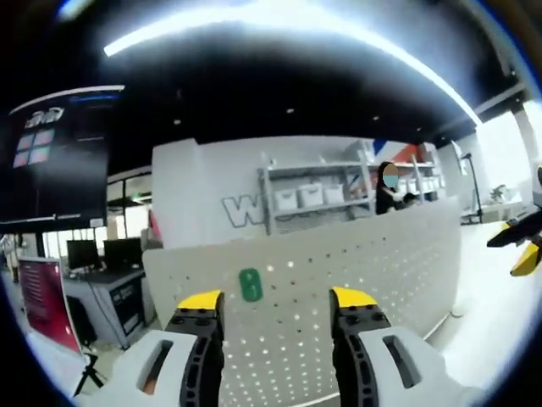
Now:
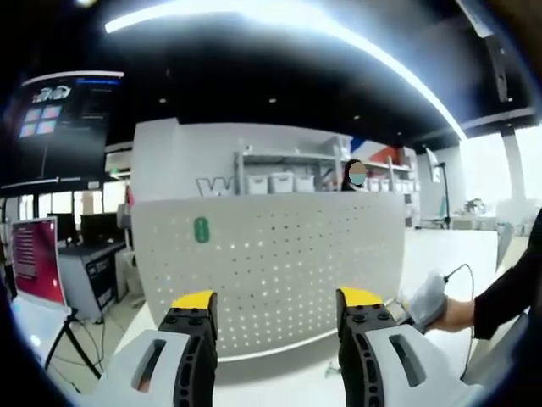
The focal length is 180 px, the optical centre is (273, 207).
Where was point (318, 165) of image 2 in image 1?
[344, 173]
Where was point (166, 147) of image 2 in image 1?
[186, 168]
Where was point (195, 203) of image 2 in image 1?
[236, 248]
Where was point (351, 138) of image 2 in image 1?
[372, 141]
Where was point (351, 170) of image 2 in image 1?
[385, 172]
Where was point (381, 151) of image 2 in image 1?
[403, 150]
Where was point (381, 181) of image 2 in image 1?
[408, 182]
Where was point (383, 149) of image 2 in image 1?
[404, 148]
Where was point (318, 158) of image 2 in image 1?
[343, 165]
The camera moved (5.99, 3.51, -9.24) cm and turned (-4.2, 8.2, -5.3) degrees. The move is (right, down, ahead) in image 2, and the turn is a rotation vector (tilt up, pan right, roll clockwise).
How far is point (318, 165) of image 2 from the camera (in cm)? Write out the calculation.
Same point in image 1: (344, 173)
Lens distortion: small
Corrected for the turn = (344, 173) rotated by (4.2, -8.2, 5.3) degrees = (320, 166)
Parallax in x = 320 - 318 = 2 px, too small to triangulate
Estimated depth ≈ 306.0 cm
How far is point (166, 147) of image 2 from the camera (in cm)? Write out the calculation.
Same point in image 1: (186, 168)
Lens distortion: too large to triangulate
Estimated depth ≈ 229.0 cm
